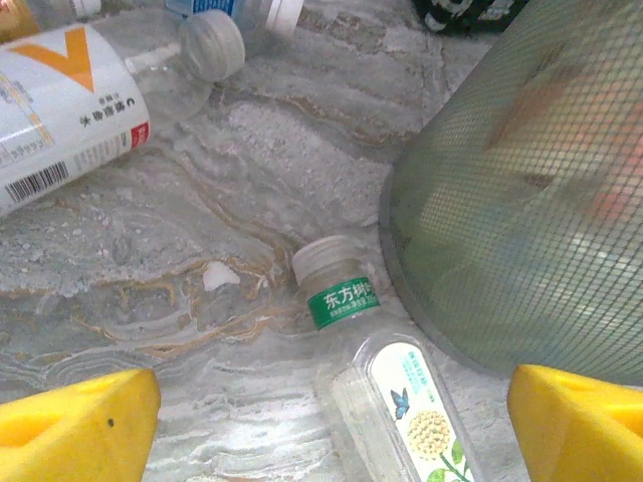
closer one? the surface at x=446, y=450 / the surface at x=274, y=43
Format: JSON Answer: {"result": "surface at x=446, y=450"}
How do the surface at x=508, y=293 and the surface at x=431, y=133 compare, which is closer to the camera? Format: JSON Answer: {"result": "surface at x=508, y=293"}
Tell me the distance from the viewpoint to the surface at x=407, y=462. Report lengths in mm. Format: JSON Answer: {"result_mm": 182}
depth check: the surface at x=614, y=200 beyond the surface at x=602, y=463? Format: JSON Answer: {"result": true}
